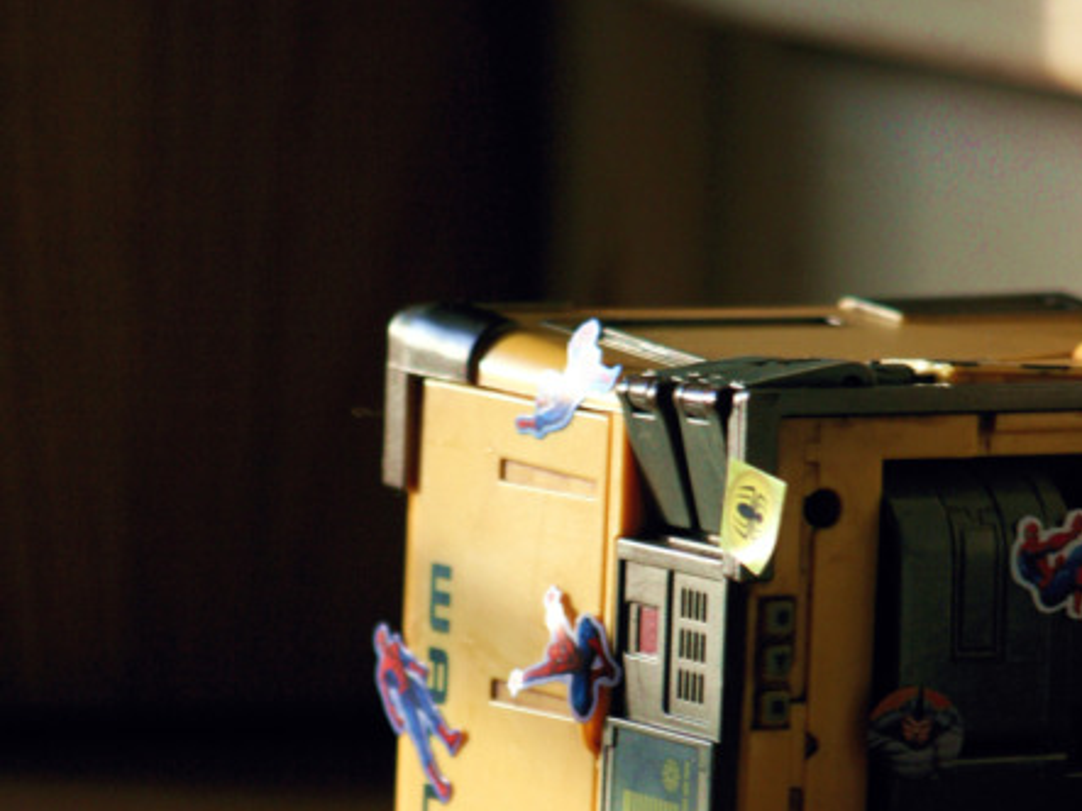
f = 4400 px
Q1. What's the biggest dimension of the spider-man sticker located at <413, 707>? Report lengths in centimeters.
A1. 3.0 cm

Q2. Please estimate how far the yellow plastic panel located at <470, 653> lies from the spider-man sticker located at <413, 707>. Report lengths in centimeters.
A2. 1.8 cm

